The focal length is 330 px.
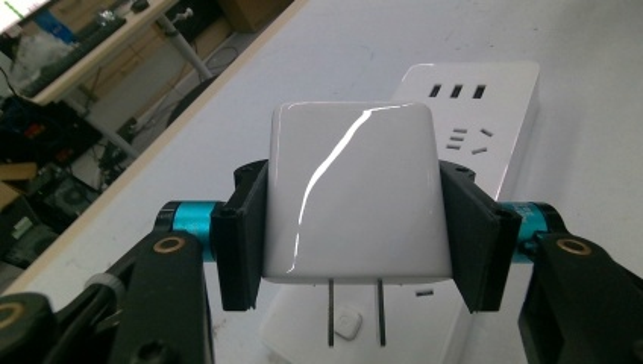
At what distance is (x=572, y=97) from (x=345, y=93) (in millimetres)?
177

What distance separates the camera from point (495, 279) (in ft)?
0.241

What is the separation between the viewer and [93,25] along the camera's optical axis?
4.572ft

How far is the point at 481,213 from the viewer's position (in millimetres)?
73

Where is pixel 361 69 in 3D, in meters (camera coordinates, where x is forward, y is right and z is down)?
(0.330, 0.040, -0.113)

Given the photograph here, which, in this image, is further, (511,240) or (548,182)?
(548,182)

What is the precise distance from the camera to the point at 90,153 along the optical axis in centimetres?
233.1

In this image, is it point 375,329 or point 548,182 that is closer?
point 375,329

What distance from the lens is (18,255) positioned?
118.4 cm

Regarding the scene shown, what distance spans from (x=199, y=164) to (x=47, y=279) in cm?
19.1

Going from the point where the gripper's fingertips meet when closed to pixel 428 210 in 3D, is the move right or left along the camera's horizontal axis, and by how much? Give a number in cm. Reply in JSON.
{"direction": "right", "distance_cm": 1.9}

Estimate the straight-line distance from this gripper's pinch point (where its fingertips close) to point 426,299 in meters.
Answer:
0.065

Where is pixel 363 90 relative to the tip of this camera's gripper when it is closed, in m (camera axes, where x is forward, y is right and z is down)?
(0.193, 0.029, -0.093)

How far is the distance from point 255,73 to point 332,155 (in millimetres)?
366

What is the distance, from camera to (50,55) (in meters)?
1.304

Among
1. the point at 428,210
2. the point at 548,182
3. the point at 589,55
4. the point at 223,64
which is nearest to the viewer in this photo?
the point at 428,210

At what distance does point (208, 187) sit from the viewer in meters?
0.314

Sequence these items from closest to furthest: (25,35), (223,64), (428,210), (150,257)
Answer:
(150,257) → (428,210) → (25,35) → (223,64)

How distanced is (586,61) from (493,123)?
103 mm

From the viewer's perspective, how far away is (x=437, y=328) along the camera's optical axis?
0.135 meters

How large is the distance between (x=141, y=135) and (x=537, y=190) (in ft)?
7.796

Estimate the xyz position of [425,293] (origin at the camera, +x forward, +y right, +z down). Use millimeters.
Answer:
(145, 46, 49)

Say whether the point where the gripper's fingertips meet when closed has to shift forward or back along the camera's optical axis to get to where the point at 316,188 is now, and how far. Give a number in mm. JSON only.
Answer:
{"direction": "back", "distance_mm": 23}

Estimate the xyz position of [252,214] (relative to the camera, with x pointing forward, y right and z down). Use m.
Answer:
(0.080, -0.017, 0.008)

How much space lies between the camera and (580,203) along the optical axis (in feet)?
0.556

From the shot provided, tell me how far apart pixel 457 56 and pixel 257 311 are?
10.10 inches

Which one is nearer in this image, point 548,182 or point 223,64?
point 548,182
